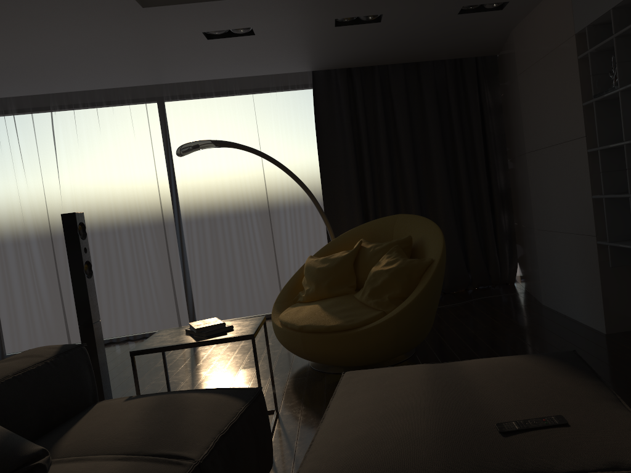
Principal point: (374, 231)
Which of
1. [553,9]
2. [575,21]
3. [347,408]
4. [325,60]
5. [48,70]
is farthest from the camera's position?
[325,60]

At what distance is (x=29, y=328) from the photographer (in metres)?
5.53

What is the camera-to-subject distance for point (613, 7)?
10.5 ft

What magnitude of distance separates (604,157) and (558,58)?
0.90 metres

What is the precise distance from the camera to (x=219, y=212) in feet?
19.1

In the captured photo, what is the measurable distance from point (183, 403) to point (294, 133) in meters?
4.13

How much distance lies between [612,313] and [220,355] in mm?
3122

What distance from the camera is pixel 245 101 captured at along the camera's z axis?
5798 mm

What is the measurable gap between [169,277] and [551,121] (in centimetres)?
408

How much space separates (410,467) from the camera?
1.49m

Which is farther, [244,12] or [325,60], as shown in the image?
[325,60]

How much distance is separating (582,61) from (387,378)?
270cm

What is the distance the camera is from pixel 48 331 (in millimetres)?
5518

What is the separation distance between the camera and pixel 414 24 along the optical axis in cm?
434

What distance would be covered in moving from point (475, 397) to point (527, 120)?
3.47 metres

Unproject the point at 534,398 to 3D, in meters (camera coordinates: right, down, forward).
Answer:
(0.52, 0.55, 1.77)

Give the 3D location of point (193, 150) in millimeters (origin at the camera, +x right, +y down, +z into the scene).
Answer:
(-1391, -618, 4160)

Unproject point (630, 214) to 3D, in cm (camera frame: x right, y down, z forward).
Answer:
(170, -11, 362)

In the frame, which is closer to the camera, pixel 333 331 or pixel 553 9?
pixel 333 331

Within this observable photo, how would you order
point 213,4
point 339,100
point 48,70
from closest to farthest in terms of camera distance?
1. point 213,4
2. point 48,70
3. point 339,100

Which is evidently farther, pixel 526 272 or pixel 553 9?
pixel 526 272

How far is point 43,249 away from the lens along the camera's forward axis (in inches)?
216

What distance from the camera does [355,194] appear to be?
5616 mm
